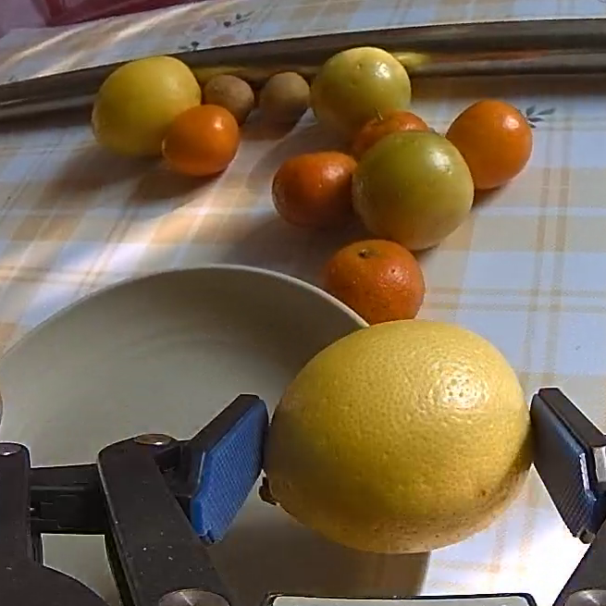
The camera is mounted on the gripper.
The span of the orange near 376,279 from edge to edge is 1.4 inches.
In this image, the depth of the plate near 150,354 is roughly 10.2 inches.
